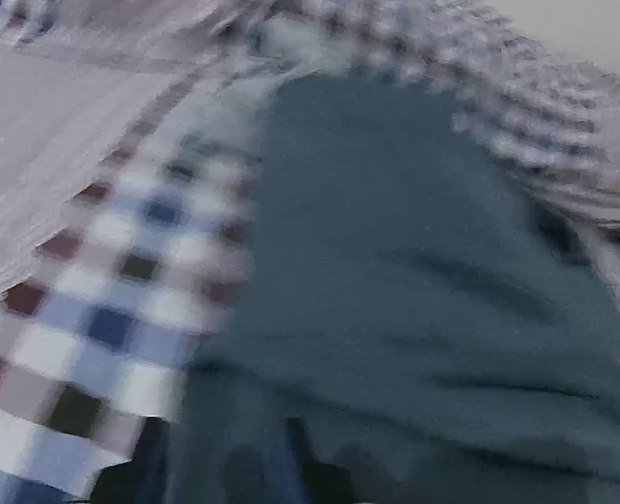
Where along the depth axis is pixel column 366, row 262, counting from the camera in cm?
22.1
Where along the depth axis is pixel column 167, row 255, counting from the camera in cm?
24.0
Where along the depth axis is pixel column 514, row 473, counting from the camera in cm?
17.1
